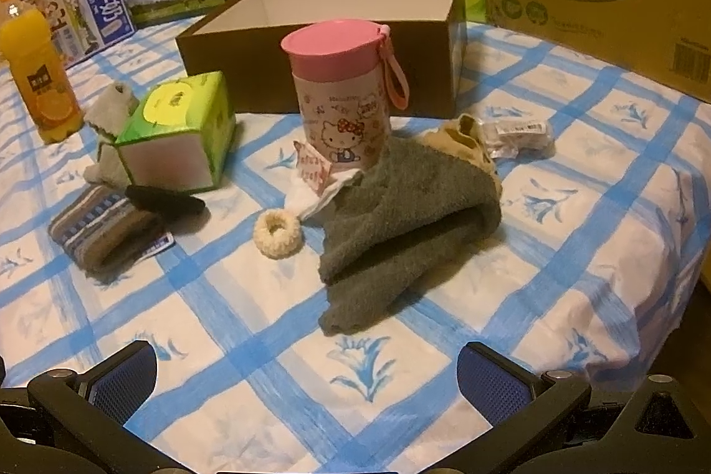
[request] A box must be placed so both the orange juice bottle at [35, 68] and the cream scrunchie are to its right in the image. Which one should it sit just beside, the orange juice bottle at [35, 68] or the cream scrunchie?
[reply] the orange juice bottle
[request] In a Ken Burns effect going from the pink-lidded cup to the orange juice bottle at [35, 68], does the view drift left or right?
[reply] left
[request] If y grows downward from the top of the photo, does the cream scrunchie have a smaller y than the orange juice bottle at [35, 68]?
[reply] no
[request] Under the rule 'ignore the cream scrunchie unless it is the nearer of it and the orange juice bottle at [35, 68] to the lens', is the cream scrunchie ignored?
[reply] no
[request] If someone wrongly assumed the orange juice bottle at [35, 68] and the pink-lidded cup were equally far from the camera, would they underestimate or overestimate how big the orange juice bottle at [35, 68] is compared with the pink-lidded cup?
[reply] underestimate
